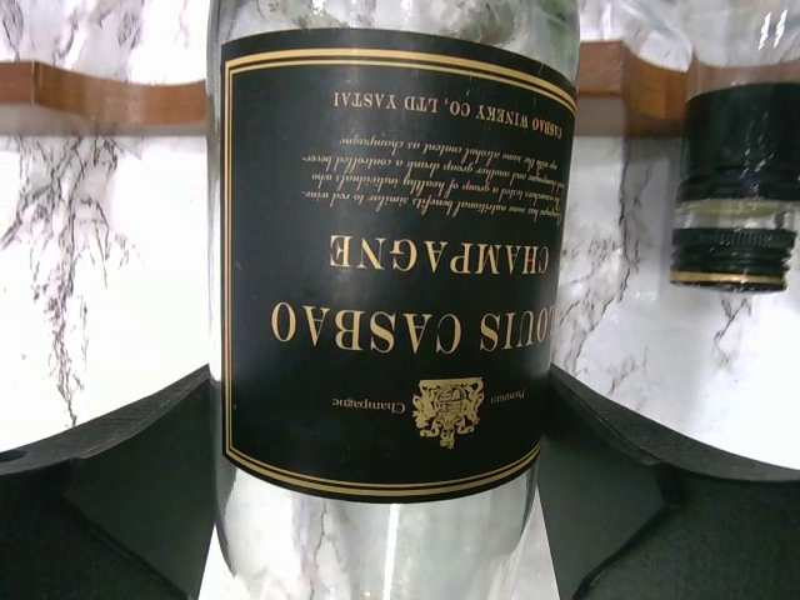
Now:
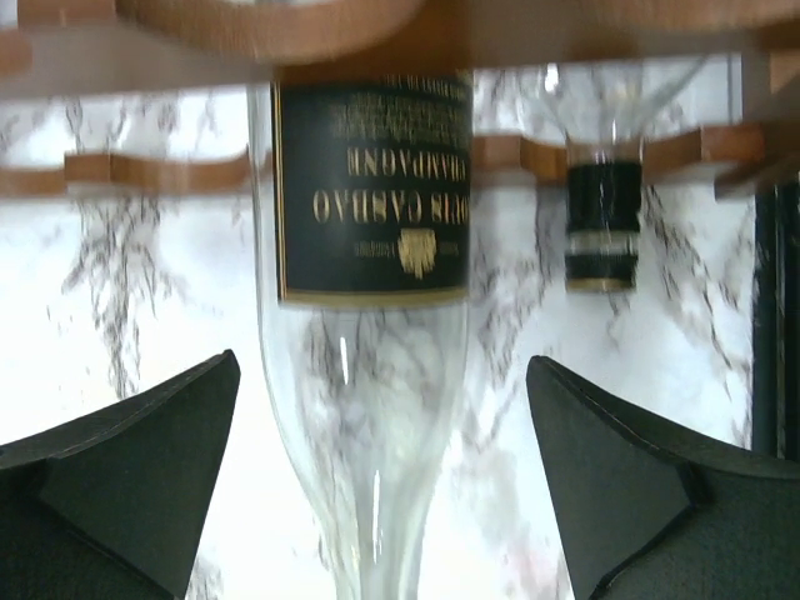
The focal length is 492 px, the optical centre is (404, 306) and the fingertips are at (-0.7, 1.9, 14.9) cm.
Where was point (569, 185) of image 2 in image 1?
[688, 128]
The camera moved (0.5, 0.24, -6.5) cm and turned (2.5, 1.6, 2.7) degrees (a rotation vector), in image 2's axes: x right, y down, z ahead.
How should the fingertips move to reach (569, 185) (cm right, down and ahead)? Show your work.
Match in image 1: (688, 128)
Lens distortion: small
Without the rotation = (688, 128) rotated by (-2.5, -1.6, -2.7) degrees = (658, 142)
Disparity in x = 658 - 569 = 89 px
Pixels from centre = 658 - 404 = 254 px
Depth = (focal length · move right - pixels from centre · move ahead) / disparity = (492 · 0.5 - 254 · (-6.5)) / 89 = (246 - (-1651)) / 89 = 1897 / 89 = 21.3 cm
Right of the camera = (x - centre x) · depth / focal length = (569 - 404) · 21.3 / 492 = 7.1 cm
Down from the camera = (y - centre y) · depth / focal length = (185 - 306) · 21.3 / 492 = -5.2 cm
Offset = (right, down, depth) - fingertips = (7.1, -5.2, 21.3) - (-0.7, 1.9, 14.9) = (7.8, -7.1, 6.4) cm
Between the fingers? no
